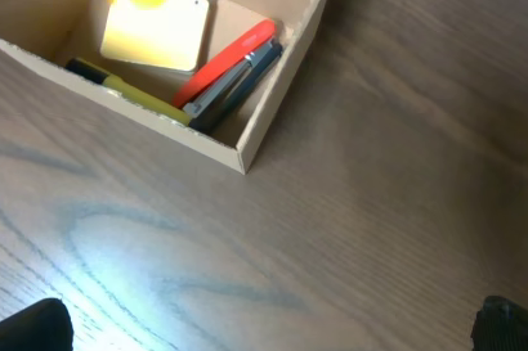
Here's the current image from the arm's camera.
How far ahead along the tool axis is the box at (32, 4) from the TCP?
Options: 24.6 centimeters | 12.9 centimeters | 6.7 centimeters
24.6 centimeters
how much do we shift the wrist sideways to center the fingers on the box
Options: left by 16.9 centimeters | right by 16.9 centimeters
left by 16.9 centimeters
